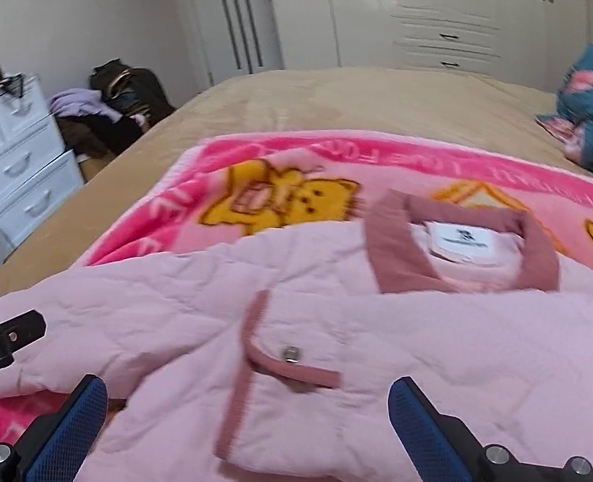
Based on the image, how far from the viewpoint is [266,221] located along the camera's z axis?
1.510 ft

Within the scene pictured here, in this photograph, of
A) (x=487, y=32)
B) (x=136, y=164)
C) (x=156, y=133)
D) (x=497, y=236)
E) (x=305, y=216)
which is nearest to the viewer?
(x=497, y=236)

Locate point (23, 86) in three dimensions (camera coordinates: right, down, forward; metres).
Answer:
(-1.050, -0.676, 0.978)

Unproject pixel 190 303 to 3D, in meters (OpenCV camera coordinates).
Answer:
(-0.098, 0.058, 0.310)

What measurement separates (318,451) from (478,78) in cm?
165.0

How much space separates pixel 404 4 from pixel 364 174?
2.142m

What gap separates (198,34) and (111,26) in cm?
107.6

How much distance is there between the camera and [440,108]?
909mm

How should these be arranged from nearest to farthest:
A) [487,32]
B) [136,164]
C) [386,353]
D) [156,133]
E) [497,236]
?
[386,353] < [497,236] < [136,164] < [156,133] < [487,32]

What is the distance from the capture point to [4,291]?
42.1 cm

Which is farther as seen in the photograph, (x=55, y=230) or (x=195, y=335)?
(x=55, y=230)

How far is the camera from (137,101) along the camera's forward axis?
1752 mm

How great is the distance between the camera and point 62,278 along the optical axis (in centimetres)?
34.4

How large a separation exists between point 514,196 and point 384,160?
0.759ft

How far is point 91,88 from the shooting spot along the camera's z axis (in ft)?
5.692

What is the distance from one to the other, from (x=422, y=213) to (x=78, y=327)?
1.324ft

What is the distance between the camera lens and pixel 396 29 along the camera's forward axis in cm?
202.6

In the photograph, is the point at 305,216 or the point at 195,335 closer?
the point at 195,335

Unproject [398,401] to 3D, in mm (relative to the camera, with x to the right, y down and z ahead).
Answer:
(35, 51, 102)

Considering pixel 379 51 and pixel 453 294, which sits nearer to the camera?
pixel 453 294

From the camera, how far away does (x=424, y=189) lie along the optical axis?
50.2cm

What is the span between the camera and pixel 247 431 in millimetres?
193

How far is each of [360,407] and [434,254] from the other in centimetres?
21.2
